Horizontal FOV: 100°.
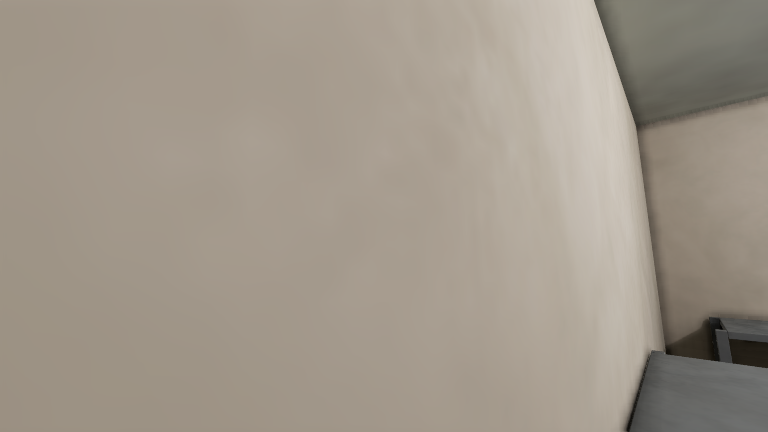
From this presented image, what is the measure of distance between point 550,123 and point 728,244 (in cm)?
170.2

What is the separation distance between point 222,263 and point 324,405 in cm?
6.0

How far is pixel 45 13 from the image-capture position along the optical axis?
0.07 m

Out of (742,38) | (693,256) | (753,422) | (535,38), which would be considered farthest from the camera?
(693,256)

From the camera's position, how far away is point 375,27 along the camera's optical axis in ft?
0.50

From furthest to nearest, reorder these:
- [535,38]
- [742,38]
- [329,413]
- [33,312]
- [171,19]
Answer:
[742,38] → [535,38] → [329,413] → [171,19] → [33,312]

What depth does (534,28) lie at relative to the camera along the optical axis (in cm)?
36.6

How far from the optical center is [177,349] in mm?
80

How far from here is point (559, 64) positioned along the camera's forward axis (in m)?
0.45

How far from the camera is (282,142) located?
0.11 metres

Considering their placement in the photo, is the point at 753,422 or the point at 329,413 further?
the point at 753,422

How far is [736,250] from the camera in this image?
139.8cm

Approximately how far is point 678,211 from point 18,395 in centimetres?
208.9

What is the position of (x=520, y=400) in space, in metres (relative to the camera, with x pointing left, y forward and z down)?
(-0.097, 0.229, 0.131)

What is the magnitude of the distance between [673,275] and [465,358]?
6.254 feet

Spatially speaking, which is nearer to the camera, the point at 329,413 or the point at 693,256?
the point at 329,413

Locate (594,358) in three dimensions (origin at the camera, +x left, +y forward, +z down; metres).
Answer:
(-0.271, 0.413, 0.183)

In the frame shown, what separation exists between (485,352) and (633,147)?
5.193ft

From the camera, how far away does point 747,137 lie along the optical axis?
4.610 ft

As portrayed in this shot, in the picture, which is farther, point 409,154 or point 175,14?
point 409,154

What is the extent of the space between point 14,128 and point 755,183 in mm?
2128

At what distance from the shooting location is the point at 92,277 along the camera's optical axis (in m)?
0.07

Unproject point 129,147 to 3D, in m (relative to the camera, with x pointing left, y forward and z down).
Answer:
(0.061, 0.077, -0.016)
